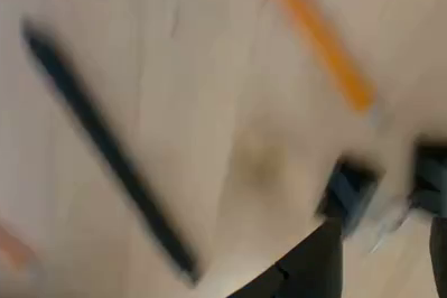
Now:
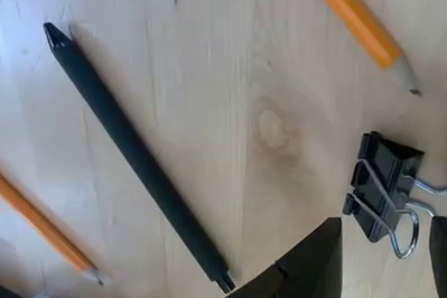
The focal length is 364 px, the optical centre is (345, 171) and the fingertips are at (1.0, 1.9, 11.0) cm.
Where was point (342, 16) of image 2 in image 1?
[330, 67]
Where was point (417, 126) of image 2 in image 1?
[379, 151]
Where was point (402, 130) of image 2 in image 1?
[367, 154]
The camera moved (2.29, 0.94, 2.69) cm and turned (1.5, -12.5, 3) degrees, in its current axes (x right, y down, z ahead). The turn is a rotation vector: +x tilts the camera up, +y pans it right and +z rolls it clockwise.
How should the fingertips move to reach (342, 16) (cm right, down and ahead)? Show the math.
Same point in image 1: (330, 67)
Lens distortion: small
Without the rotation = (330, 67) rotated by (-1.5, 12.5, -3) degrees = (405, 75)
Disparity in x = 405 − 342 = 63 px
Pixels from centre = 405 − 345 = 60 px
Depth = (focal length × move right − pixels from centre × move ahead) / disparity = (364 × 2.29 − 60 × 2.69) / 63 = (833.56 − 161.4) / 63 = 672.16 / 63 = 10.7 cm
Right of the camera = (x − centre x) × depth / focal length = (342 − 345) × 10.7 / 364 = -0.1 cm
Down from the camera = (y − centre y) × depth / focal length = (16 − 171) × 10.7 / 364 = -4.6 cm
Offset = (right, down, depth) − fingertips = (-0.1, -4.6, 10.7) − (1.0, 1.9, 11.0) = (-1.1, -6.5, -0.3) cm
Would closing now pinch that exact spot? no
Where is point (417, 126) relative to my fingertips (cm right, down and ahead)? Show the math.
Same point in image 1: (379, 151)
Lens distortion: small
Without the rotation = (379, 151) rotated by (-1.5, 12.5, -3) degrees = (461, 156)
Disparity in x = 461 − 417 = 44 px
Pixels from centre = 461 − 345 = 116 px
Depth = (focal length × move right − pixels from centre × move ahead) / disparity = (364 × 2.29 − 116 × 2.69) / 44 = (833.56 − 312.04) / 44 = 521.52 / 44 = 11.9 cm
Right of the camera = (x − centre x) × depth / focal length = (417 − 345) × 11.9 / 364 = 2.4 cm
Down from the camera = (y − centre y) × depth / focal length = (126 − 171) × 11.9 / 364 = -1.5 cm
Offset = (right, down, depth) − fingertips = (2.4, -1.5, 11.9) − (1.0, 1.9, 11.0) = (1.4, -3.4, 0.9) cm
Would closing now pinch that exact spot? no
